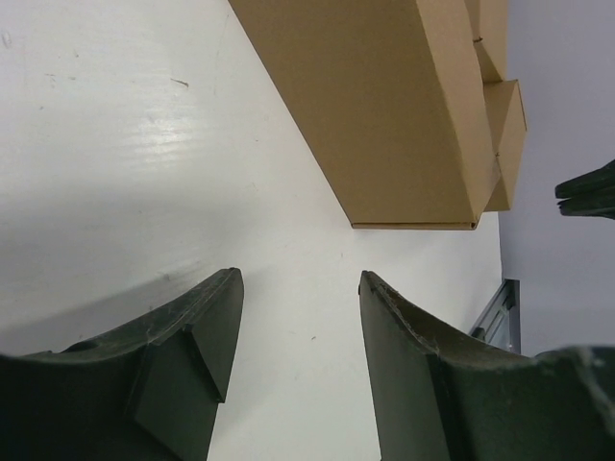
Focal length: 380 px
1. If you stretched a string from point [471, 284] straight to point [454, 310], how long would it be (millimeters)? Roughly is fine. Format: JSON
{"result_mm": 76}
2. If you stretched a string from point [471, 280] straight to point [234, 156], how long would it be (millimeters)? Roughly is fine. Format: JSON
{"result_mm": 437}
3. If you stretched a string from point [51, 333] straight to point [490, 278], how long would it be (millimeters)? Roughly is fine. Format: JSON
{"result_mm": 615}
4. How far from the camera would you say point [51, 333] is (millimeters)? Roughly is fine. Format: JSON
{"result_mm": 133}
